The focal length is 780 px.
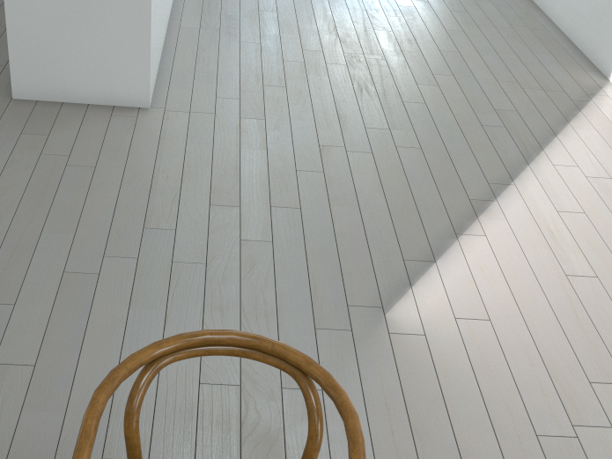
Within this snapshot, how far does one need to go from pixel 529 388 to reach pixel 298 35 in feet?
10.1

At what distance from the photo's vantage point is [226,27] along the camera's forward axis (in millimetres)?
5037

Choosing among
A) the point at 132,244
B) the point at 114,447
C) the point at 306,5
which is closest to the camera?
the point at 114,447

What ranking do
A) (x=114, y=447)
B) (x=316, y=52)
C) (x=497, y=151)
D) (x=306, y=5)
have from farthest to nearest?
(x=306, y=5) → (x=316, y=52) → (x=497, y=151) → (x=114, y=447)

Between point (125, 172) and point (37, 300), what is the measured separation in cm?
92

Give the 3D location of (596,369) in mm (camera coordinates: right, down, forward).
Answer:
(995, 478, 2788)

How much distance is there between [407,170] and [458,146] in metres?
0.42

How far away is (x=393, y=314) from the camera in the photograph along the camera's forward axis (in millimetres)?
2887

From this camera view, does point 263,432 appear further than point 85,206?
No

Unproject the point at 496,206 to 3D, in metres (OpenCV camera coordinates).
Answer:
(0.86, -0.11, 3.59)

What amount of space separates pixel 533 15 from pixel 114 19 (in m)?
3.52

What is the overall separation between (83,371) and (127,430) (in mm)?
964

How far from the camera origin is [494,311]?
2975 mm

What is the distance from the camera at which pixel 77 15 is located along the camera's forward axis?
3.67 m

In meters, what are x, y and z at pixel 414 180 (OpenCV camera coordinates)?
(0.51, -0.23, 3.70)

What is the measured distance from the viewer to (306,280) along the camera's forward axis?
9.78 feet

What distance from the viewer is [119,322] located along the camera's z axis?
2661 mm

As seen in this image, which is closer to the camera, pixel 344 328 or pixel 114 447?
pixel 114 447

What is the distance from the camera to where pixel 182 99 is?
13.5 feet

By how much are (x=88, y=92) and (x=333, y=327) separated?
195 cm

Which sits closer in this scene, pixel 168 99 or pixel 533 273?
pixel 533 273

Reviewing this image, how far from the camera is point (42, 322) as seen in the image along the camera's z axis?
8.57 ft

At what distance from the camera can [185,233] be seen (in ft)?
10.3
